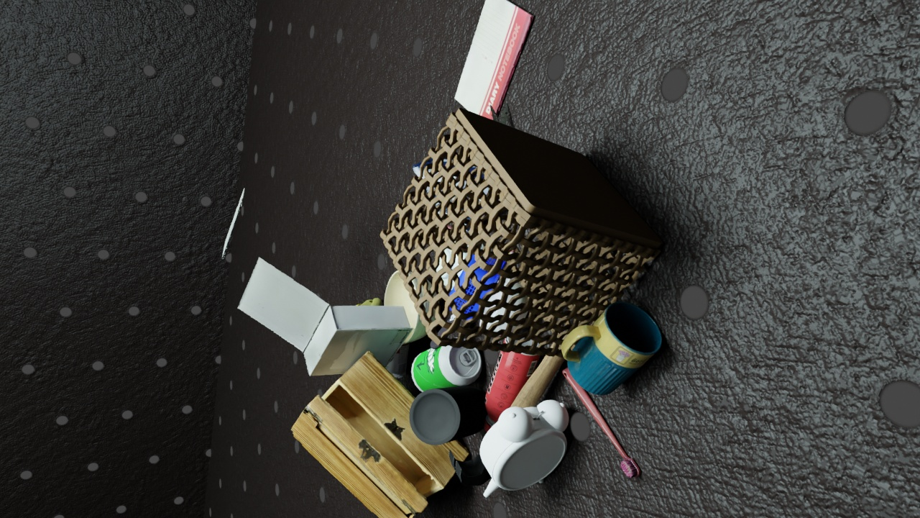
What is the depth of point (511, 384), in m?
1.05
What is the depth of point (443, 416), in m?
1.07
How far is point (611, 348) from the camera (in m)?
0.83
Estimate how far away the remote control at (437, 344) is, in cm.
121.4
